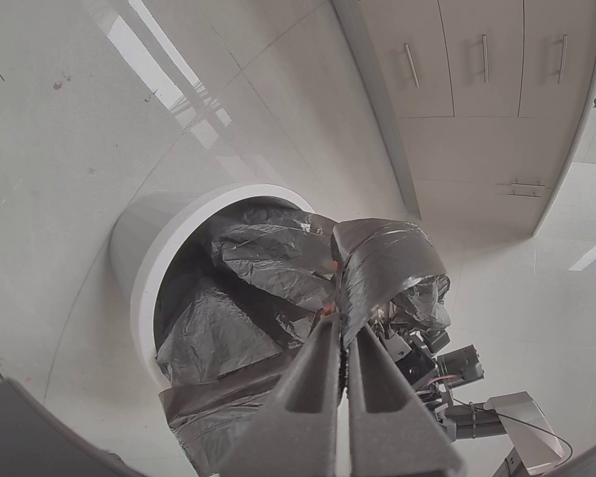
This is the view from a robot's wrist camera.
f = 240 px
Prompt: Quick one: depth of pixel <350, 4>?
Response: approximately 50.5 centimetres

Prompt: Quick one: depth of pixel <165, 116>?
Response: approximately 34.1 centimetres

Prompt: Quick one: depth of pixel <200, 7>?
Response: approximately 30.8 centimetres

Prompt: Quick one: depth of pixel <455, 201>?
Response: approximately 108.0 centimetres

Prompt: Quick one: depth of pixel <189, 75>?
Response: approximately 34.7 centimetres

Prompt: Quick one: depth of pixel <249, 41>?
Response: approximately 40.3 centimetres

